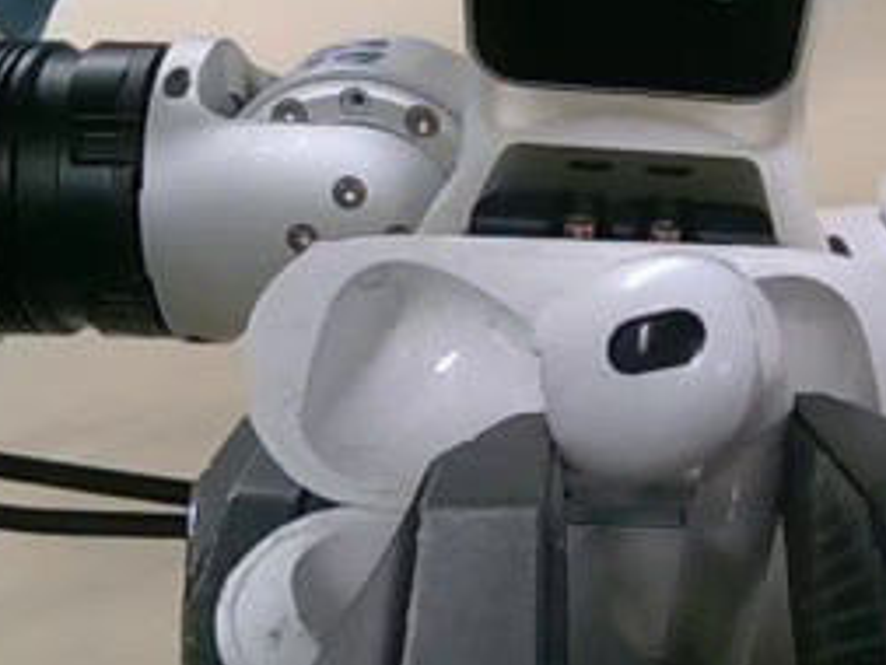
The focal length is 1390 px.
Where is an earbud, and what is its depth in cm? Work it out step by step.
Position in the image: (663, 351)
Edges: (545, 386), (780, 347)
Size in pixels = sqrt((780 - 545)^2 + (386 - 347)^2) = 238 px
True size ≈ 1.6 cm
Depth = focal length * true size / size in pixels = 1390 * 1.6 / 238 = 9.3 cm
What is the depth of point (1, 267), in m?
0.24
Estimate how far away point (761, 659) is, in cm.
11.6
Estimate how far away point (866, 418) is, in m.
0.09
